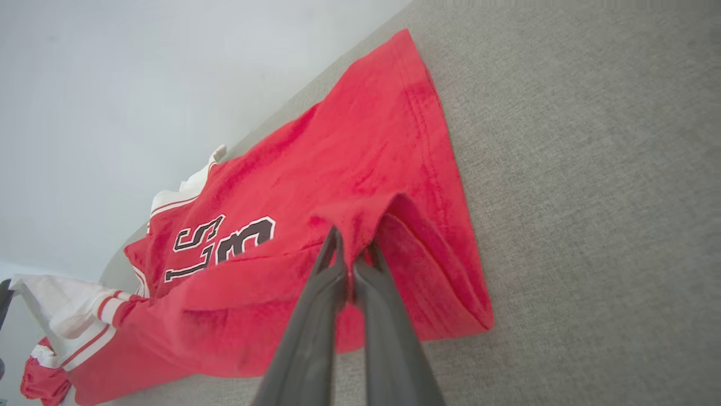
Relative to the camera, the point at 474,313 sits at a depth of 13 centimetres.
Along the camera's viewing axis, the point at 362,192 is 19 centimetres out.
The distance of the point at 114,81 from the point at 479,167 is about 61 centimetres.
